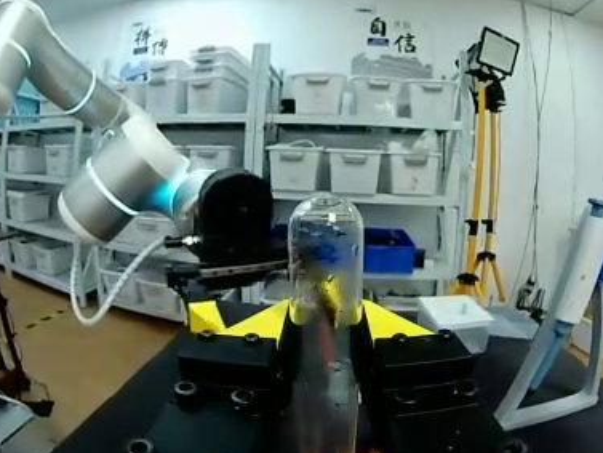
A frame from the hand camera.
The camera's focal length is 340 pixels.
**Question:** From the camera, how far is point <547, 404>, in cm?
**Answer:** 29.9 centimetres

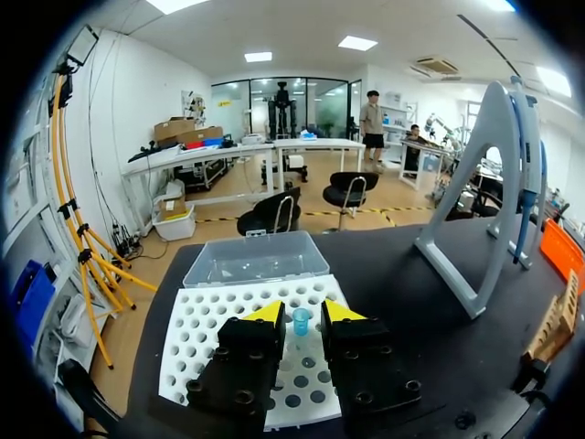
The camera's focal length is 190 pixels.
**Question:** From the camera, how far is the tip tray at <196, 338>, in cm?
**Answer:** 9.7 centimetres

